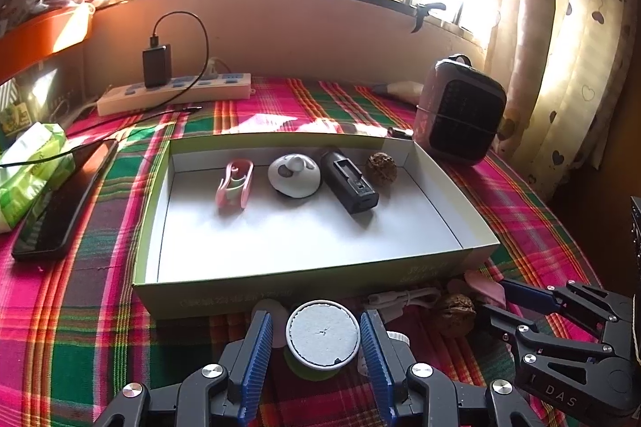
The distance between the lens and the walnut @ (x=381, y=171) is 23.5 centimetres.
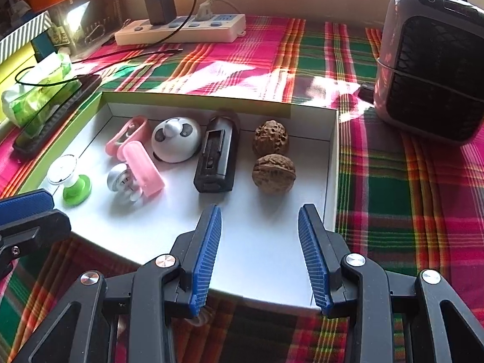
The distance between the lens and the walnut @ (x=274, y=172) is 17.2 centimetres.
